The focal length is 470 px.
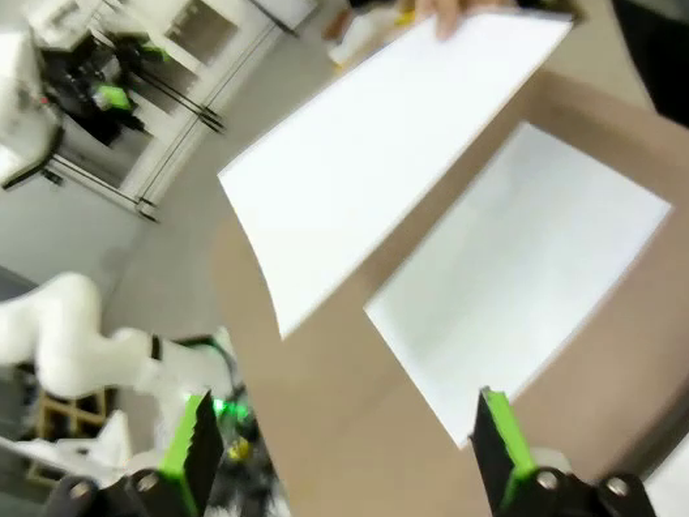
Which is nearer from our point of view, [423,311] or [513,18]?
[513,18]

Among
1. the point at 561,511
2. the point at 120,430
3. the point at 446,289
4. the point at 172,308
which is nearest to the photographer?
the point at 561,511

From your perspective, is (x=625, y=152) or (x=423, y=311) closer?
(x=625, y=152)

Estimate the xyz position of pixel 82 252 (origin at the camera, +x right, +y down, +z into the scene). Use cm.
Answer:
(-259.2, -6.4, 417.0)

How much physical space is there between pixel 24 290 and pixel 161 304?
2289 mm

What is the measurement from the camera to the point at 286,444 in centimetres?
55.9

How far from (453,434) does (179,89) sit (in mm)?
4076

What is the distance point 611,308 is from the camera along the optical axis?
358mm

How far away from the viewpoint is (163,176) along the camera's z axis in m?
4.140

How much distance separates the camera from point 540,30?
32.6 centimetres

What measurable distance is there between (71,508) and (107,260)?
190.49 inches

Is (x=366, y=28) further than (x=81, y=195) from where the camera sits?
No

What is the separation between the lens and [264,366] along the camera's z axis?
0.655 meters

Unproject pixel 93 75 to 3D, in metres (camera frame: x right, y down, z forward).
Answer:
(-0.317, -0.232, 0.504)

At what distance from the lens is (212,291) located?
2.656 m

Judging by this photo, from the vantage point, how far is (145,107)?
12.358ft

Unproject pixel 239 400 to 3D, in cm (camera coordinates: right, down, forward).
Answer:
(-20.7, 27.8, 88.2)

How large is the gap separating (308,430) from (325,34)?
3.166 meters

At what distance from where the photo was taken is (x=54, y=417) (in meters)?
2.696

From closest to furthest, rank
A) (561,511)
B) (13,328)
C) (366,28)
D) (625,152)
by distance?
(561,511) < (625,152) < (13,328) < (366,28)

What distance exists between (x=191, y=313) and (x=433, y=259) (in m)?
2.468

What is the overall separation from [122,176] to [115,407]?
2.137 m

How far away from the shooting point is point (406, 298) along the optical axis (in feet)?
1.731
